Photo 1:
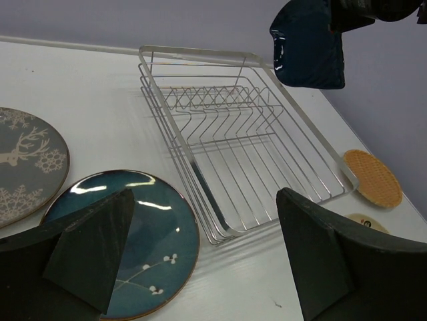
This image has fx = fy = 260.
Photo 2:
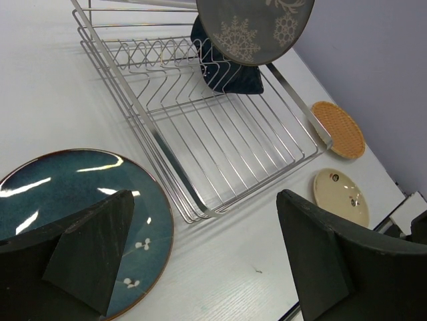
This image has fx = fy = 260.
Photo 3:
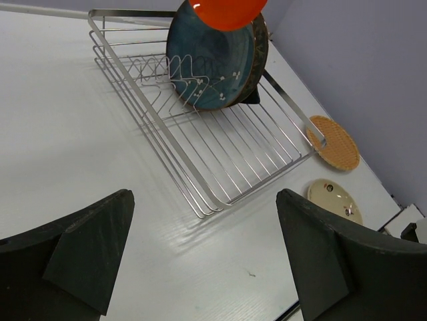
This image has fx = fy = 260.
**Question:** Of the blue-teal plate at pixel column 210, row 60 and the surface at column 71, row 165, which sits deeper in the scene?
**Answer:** The blue-teal plate at pixel column 210, row 60

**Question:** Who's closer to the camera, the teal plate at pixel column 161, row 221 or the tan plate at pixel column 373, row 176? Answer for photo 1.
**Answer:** The teal plate

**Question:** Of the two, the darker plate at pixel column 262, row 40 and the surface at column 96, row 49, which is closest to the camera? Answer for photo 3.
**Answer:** The darker plate at pixel column 262, row 40

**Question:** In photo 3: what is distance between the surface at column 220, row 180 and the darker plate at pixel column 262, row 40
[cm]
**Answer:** 25.4 centimetres

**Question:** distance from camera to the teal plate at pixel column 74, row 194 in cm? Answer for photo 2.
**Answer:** 33.7 centimetres

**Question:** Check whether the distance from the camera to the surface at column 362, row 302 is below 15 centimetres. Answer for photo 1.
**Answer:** Yes

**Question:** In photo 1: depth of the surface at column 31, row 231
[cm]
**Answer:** 8.6 centimetres

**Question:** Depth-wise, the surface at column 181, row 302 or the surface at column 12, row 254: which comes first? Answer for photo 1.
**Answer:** The surface at column 12, row 254

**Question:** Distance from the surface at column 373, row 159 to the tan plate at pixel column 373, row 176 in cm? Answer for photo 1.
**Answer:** 6.0 centimetres

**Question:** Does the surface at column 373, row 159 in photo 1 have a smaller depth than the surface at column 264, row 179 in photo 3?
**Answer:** No

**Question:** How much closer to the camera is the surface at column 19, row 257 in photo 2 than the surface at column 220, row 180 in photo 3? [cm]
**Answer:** 42.9 centimetres

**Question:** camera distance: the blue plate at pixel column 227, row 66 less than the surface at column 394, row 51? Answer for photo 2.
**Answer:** Yes

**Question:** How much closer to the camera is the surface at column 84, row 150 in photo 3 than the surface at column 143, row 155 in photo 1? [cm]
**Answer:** 7.2 centimetres

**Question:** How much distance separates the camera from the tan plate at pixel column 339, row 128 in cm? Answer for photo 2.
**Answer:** 69.8 centimetres

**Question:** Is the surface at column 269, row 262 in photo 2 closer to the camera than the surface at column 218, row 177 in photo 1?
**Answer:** Yes

